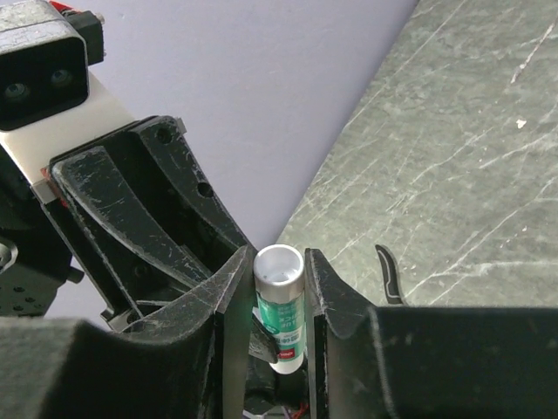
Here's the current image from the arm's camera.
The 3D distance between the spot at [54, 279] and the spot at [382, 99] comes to 58 cm.
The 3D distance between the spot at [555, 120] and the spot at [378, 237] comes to 27 cm.
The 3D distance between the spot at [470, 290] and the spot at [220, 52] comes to 51 cm.
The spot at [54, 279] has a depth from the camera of 27 cm.
